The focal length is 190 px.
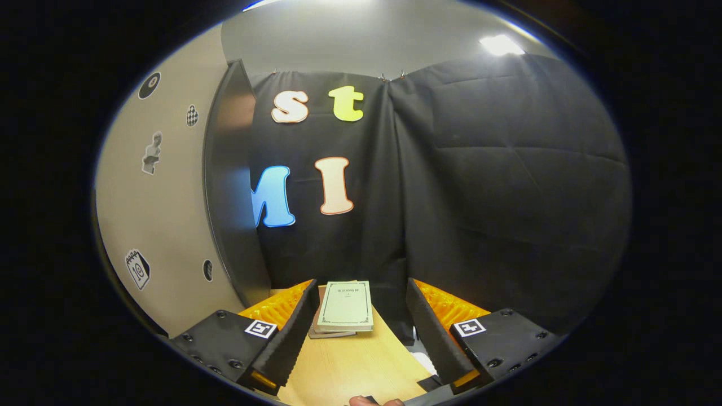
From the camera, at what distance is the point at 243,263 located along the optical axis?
35.9cm

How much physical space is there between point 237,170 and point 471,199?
794 mm

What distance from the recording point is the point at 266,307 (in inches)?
3.62

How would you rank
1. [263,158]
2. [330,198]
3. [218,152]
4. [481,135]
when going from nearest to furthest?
[218,152]
[481,135]
[263,158]
[330,198]

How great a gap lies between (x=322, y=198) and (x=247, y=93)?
61.4 centimetres

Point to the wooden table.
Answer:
(350, 366)

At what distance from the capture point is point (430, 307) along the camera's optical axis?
95 mm

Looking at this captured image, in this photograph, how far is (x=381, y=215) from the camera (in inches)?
36.29

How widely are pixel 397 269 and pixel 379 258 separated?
12.1 centimetres

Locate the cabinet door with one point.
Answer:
(163, 208)

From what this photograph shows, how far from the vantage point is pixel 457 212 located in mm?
661

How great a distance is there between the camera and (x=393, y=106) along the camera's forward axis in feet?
2.978

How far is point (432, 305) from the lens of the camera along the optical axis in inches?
3.86

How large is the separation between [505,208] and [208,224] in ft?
2.716

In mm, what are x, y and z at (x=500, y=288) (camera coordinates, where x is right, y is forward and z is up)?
(521, 460, -348)

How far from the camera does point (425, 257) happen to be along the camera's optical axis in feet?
2.509

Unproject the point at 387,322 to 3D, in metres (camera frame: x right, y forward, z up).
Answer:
(0.156, 0.862, -0.776)

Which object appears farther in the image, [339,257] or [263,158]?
[339,257]

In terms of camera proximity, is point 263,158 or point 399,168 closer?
point 263,158
